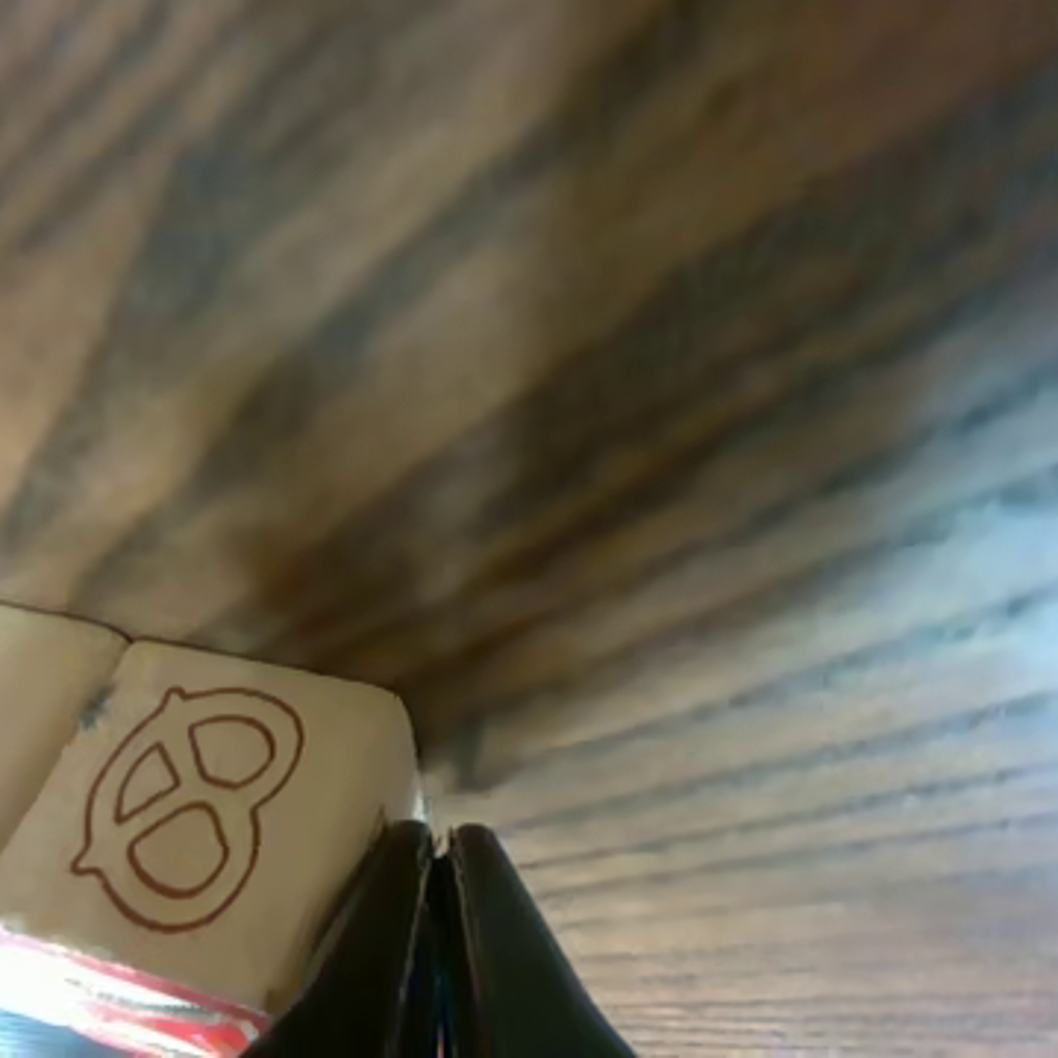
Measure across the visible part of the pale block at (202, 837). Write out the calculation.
Actual size: about 3.0 cm
Edges: (125, 965), (302, 674)
Size in the image = sqrt((302 - 125)^2 + (965 - 674)^2) = 341 px
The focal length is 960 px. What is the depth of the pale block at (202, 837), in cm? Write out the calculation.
Depth = focal length * actual size / size in the image = 960 * 3.0 / 341 = 8.4 cm
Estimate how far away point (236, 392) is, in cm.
7.1
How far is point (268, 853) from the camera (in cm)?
8.4
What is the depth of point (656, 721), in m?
0.085
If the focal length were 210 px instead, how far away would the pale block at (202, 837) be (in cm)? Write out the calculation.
Depth = focal length * actual size / size in the image = 210 * 3.0 / 341 = 1.8 cm
